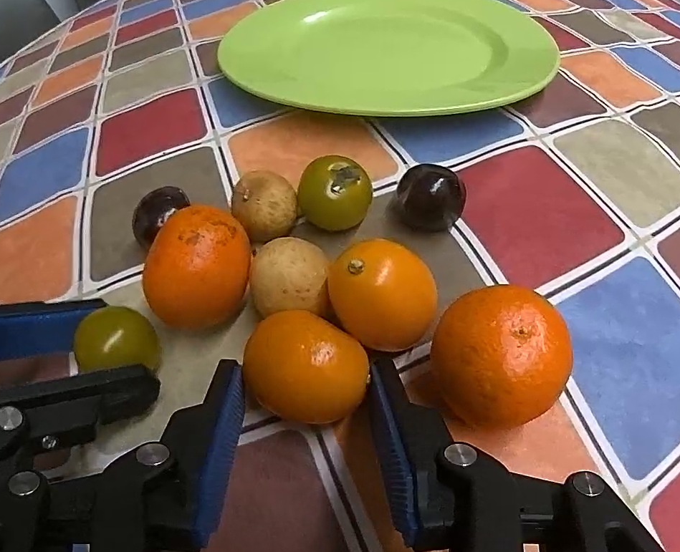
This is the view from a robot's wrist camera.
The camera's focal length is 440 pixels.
### How far is pixel 572,177 located from pixel 320,214 in cm? Leave out the unit.
12.1

### Need depth of pixel 11,61 from the camera. Answer in cm. Leave out the unit.
39.7

### pixel 572,177 further from lens than pixel 210,447
yes

